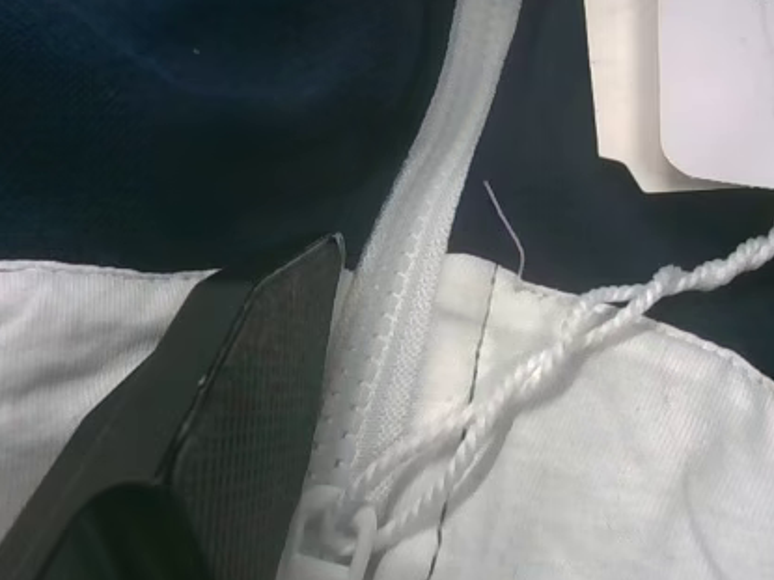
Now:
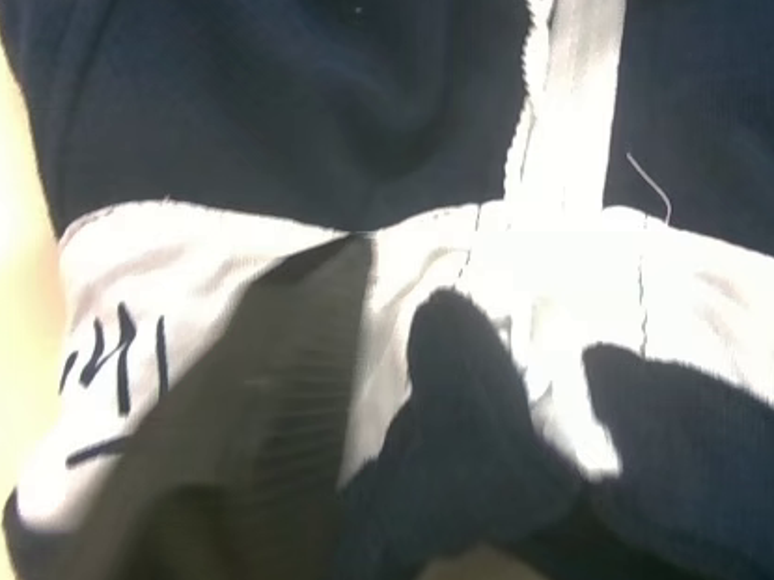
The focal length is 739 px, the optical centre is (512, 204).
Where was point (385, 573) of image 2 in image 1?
out of view
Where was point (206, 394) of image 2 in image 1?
on the gripper
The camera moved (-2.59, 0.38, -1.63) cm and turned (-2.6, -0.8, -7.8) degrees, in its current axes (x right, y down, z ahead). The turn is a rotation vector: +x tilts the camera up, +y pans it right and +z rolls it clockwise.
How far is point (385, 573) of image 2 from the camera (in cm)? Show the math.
Same point in image 1: out of view, so can't triangulate
Estimated depth: about 7.7 cm
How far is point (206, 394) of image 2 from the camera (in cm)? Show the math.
Same point in image 1: it moves with the camera, so can't triangulate
Estimated depth: about 6.3 cm
